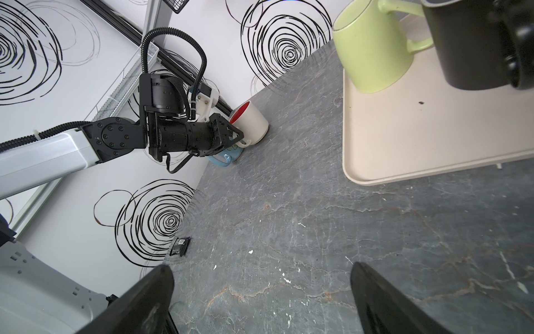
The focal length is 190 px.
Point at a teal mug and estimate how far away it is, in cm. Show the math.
Location: (234, 154)
Edge pixels: (213, 163), (242, 149)
Apparent span = √((242 - 213)² + (163 - 149)²) = 32 px
Actual span ≈ 9.9 cm
Depth = focal length · actual span / apparent span = 190 · 9.9 / 32 = 58.8 cm
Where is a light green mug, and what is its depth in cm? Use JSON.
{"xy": [375, 49], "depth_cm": 24.7}
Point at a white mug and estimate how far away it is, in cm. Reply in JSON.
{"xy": [247, 118], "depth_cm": 46.8}
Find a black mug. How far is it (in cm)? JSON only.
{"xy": [475, 39], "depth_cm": 16.0}
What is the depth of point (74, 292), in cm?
34.5
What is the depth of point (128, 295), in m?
0.07
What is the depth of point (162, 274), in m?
0.09
